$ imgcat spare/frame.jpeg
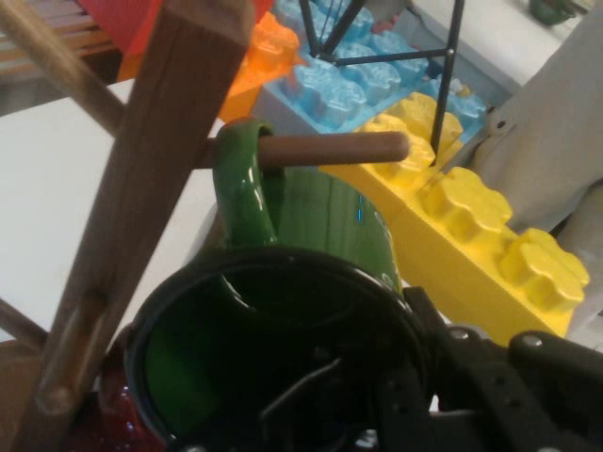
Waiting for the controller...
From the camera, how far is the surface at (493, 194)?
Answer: About 93.5 cm
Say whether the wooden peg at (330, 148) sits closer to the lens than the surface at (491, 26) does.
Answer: Yes
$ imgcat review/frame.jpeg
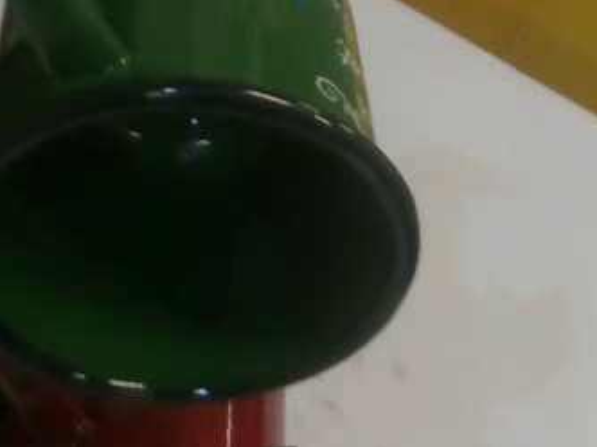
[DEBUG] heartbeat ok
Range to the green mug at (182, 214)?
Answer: About 26.7 cm
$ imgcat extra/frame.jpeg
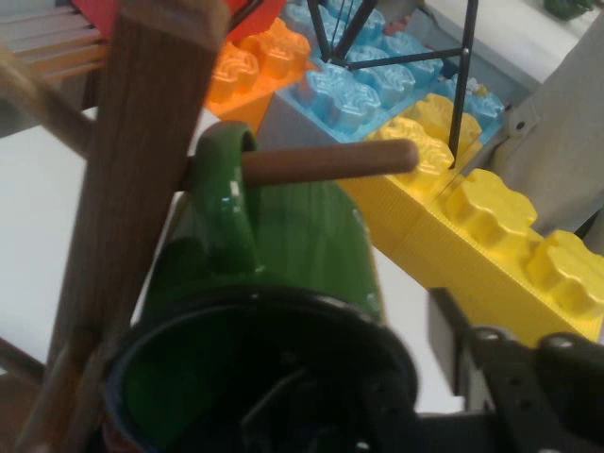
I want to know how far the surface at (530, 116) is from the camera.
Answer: About 109.7 cm
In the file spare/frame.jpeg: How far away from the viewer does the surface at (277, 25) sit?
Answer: About 100.6 cm
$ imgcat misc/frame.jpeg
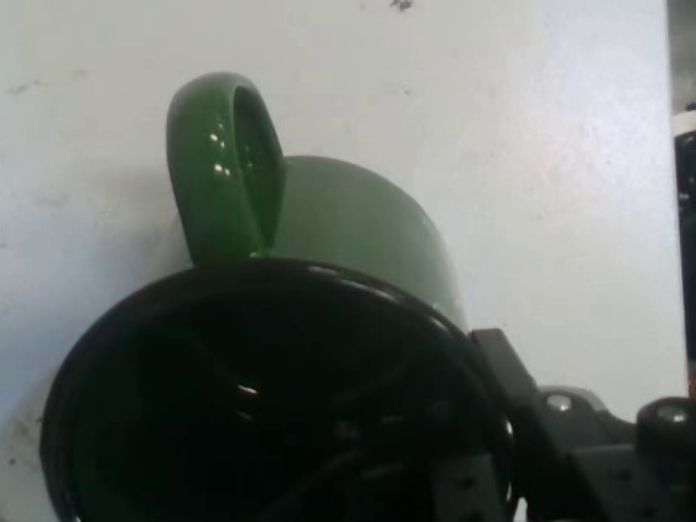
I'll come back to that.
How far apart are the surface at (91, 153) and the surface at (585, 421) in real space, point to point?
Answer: About 20.2 cm
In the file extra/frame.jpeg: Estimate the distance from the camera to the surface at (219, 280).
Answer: About 14.5 cm
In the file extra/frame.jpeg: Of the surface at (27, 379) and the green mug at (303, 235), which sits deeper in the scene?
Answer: The surface at (27, 379)
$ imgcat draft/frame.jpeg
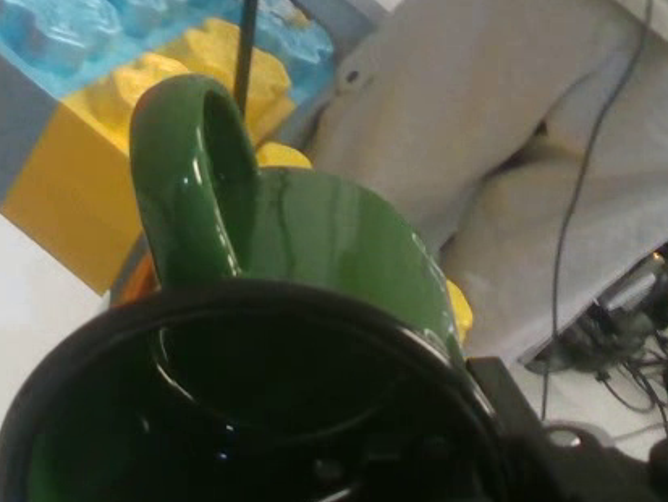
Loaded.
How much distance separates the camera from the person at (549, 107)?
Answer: About 108.5 cm
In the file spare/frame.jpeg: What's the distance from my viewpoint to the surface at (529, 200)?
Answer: About 112.3 cm
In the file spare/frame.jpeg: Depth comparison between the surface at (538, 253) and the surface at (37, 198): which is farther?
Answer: The surface at (538, 253)
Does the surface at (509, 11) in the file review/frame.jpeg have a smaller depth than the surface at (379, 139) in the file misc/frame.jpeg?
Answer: No
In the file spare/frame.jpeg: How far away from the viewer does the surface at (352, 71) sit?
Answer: About 103.6 cm
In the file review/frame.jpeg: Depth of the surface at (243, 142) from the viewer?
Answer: About 26.7 cm
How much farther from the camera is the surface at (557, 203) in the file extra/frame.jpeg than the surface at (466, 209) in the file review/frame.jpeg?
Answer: 55.4 cm
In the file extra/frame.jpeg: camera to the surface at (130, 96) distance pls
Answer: About 12.7 cm
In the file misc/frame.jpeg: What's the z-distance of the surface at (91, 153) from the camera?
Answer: About 29.1 cm
